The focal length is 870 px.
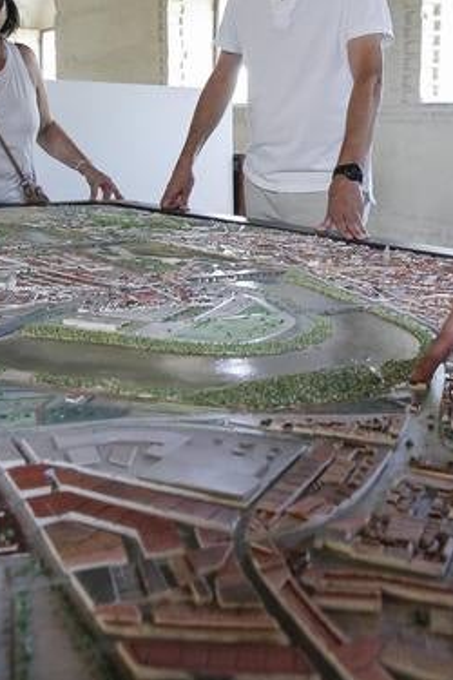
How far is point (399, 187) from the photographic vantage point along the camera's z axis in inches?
246

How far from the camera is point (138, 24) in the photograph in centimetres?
919

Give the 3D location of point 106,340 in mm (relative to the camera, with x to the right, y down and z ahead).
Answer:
(-153, -3, 1154)

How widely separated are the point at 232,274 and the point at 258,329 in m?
0.40

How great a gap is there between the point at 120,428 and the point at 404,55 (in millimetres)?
5728

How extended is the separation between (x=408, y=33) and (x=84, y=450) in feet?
19.1

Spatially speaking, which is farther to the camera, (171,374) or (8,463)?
(171,374)

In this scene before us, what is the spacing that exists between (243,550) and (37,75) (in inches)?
107

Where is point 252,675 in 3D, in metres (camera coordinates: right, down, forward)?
(0.01, 0.17, 0.45)

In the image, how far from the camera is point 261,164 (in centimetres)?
273

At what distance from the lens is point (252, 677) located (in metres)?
0.45

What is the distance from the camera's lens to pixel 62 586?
1.77 ft

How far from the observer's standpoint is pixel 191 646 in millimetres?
477

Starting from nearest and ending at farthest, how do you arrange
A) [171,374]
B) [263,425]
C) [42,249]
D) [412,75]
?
1. [263,425]
2. [171,374]
3. [42,249]
4. [412,75]

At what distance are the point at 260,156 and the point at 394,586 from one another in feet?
7.63

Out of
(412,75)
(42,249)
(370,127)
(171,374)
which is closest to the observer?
(171,374)

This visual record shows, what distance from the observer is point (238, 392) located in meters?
0.93

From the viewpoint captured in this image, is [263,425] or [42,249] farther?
[42,249]

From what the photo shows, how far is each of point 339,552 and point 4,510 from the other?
241mm

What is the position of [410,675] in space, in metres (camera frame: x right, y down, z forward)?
(0.09, 0.17, 0.44)

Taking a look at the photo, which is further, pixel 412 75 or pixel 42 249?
pixel 412 75

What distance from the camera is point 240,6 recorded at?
2.74 metres

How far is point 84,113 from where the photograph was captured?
5119 mm
